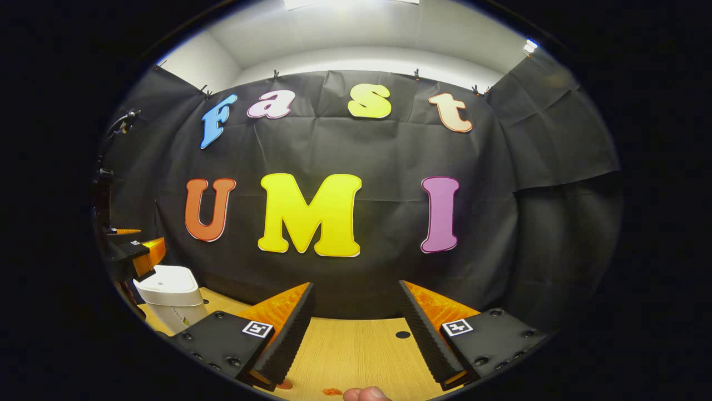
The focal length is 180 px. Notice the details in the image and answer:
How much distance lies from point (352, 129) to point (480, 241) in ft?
2.366

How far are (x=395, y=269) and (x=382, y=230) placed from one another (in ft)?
0.516

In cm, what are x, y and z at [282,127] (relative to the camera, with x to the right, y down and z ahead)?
(-30.4, -36.3, 61.4)

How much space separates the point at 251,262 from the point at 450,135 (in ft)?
3.269

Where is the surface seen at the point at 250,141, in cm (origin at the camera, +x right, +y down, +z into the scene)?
(-43.7, -30.3, 58.6)

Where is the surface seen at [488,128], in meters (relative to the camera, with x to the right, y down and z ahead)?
(0.700, -0.469, 0.667)

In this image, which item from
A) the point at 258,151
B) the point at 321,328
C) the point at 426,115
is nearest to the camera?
the point at 321,328

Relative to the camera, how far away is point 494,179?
2.004 feet

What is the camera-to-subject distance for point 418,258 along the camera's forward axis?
55.8 cm

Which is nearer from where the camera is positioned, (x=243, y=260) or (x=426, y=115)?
(x=243, y=260)

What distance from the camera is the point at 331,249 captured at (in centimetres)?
54.5

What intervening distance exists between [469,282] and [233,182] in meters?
1.044

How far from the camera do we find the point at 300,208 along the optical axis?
1.839ft

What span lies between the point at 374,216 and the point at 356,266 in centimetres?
19.1

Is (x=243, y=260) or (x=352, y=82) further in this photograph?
(x=352, y=82)

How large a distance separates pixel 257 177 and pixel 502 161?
3.561 feet

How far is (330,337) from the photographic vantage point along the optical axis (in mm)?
454

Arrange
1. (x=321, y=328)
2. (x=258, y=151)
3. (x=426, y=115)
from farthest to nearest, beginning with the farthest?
(x=426, y=115) > (x=258, y=151) > (x=321, y=328)

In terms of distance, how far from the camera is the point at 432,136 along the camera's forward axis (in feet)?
2.121

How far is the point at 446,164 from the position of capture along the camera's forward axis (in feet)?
2.010

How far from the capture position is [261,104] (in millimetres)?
618

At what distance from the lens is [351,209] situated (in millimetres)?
566

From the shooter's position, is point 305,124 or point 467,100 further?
point 467,100
